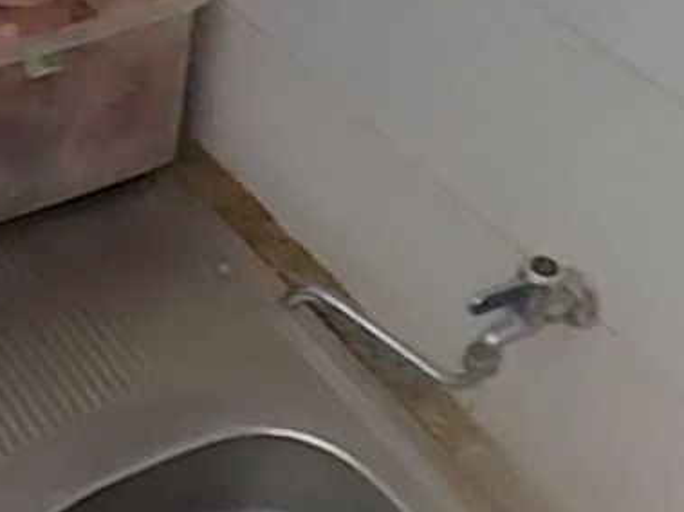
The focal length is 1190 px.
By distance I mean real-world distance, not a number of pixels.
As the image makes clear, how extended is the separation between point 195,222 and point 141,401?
0.276 metres

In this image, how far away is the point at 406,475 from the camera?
1.112 meters

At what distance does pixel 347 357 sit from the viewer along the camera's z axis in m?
1.149

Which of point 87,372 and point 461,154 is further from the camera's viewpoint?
point 461,154

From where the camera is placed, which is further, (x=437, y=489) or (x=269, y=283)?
(x=269, y=283)

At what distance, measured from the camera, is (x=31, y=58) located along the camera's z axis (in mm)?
1137

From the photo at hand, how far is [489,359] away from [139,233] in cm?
51.1

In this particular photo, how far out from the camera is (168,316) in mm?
1210

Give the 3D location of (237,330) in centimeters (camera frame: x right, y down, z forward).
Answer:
(-10.5, 7.5, 119.3)

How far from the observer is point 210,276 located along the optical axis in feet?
4.169

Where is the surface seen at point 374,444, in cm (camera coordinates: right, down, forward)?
(3.0, 17.8, 112.0)

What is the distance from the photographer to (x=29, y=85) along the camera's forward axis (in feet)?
3.760

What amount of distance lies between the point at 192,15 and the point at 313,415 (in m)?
0.437

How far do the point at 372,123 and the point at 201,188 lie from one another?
0.207 metres

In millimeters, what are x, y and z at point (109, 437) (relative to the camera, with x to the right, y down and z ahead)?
(-214, 167, 1080)

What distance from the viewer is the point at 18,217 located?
49.86 inches

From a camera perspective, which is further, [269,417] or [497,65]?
[497,65]

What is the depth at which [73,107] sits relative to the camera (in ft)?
3.960

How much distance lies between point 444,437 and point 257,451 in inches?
6.94

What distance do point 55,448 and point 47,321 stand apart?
147 mm

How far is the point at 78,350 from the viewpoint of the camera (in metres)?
1.162
